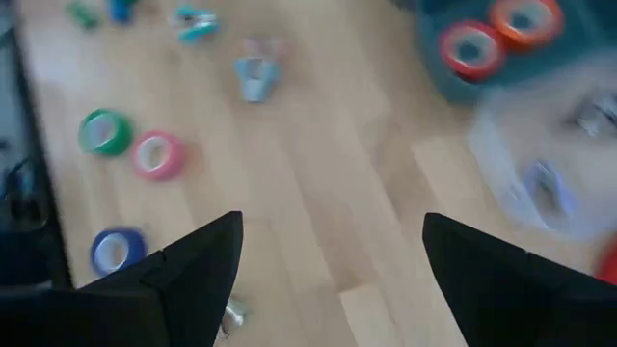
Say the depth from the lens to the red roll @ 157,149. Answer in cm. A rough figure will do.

40 cm

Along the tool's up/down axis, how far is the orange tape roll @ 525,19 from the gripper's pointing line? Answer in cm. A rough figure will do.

9 cm up

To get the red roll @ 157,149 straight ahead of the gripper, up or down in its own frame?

down

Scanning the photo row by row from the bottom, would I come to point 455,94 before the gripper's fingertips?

no

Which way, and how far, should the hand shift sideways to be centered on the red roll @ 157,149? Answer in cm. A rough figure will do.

20 cm to the left

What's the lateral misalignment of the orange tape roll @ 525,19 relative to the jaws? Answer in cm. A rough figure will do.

23 cm to the right

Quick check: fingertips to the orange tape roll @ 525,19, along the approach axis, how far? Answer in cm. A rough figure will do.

28 cm

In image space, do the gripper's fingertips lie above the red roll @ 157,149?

no

